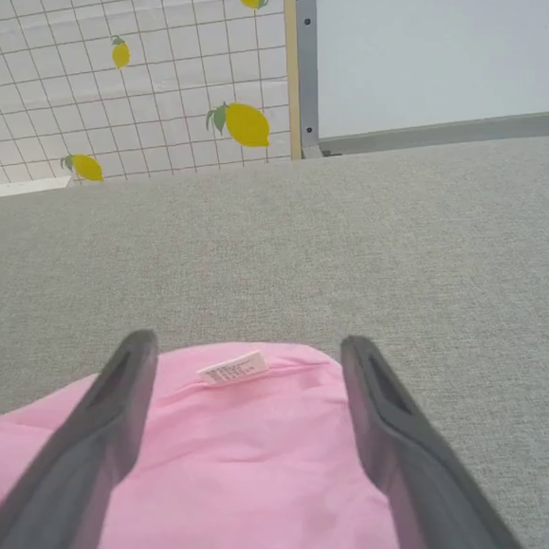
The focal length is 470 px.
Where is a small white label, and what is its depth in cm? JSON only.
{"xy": [246, 367], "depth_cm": 22.0}
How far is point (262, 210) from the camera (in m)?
0.337
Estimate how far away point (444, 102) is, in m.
0.943
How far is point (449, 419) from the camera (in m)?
0.205
